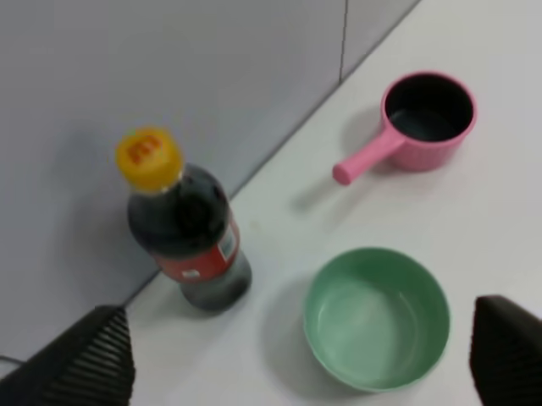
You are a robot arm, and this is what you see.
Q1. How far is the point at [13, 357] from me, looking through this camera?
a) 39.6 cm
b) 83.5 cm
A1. a) 39.6 cm

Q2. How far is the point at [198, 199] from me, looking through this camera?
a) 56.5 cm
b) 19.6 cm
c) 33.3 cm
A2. c) 33.3 cm

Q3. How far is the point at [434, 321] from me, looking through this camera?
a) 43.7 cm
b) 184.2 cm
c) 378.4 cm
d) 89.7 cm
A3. a) 43.7 cm

